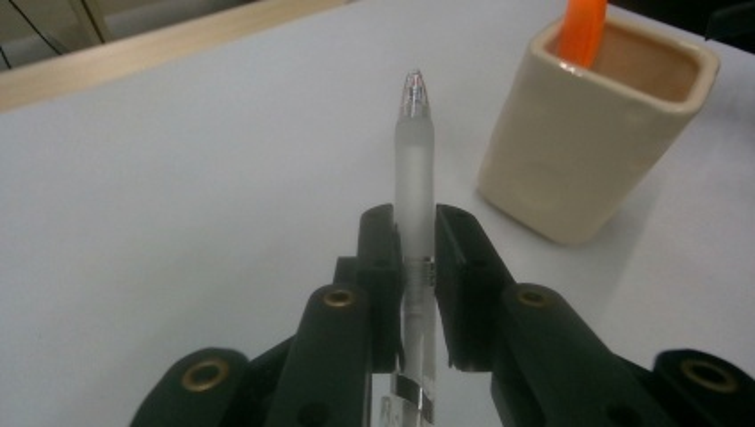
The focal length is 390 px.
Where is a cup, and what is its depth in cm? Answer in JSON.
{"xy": [590, 123], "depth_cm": 18.4}
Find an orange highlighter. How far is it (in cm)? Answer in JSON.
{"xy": [581, 29], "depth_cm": 20.0}
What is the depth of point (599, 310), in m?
0.223
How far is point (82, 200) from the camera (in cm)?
24.1
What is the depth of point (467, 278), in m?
0.076
